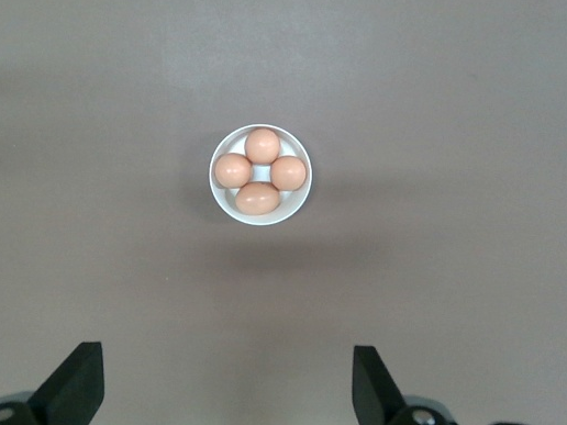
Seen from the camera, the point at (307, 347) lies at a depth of 60.1 centimetres.
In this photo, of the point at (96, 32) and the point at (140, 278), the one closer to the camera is the point at (96, 32).
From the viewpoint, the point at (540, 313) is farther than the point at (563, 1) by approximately 9.6 centimetres.
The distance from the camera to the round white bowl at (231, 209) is 51.2 centimetres.
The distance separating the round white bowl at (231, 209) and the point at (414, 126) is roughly 24.7 centimetres.
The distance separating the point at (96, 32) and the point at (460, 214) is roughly 50.9 centimetres.
